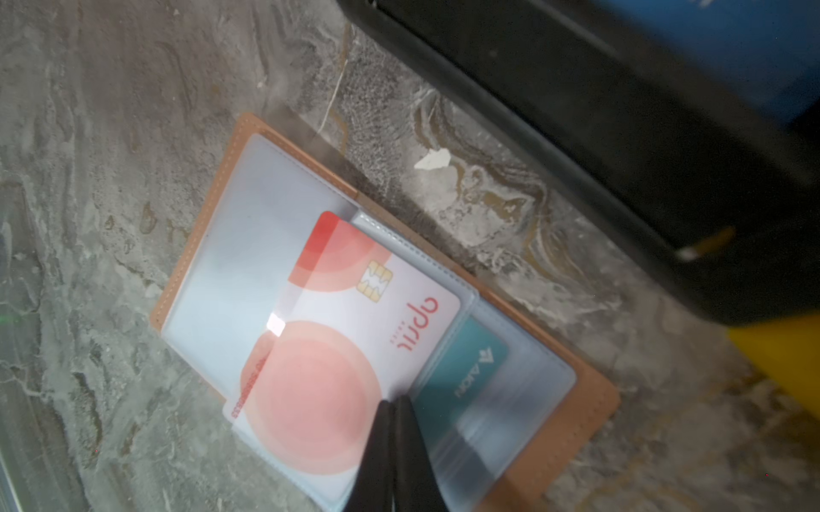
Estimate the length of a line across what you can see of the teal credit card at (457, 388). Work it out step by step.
Actual span ≈ 1.5 cm
Edge pixels: (433, 370), (473, 400)
Apparent span = sqrt((473 - 433)^2 + (400 - 370)^2) = 50 px
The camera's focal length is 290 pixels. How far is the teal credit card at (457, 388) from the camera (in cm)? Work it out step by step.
Distance = focal length * actual span / apparent span = 290 * 1.5 / 50 = 8.7 cm
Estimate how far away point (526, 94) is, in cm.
6.1
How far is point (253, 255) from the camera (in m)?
0.115
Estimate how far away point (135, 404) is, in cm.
15.8
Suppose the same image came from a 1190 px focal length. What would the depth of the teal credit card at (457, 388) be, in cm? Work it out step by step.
Distance = focal length * actual span / apparent span = 1190 * 1.5 / 50 = 35.7 cm
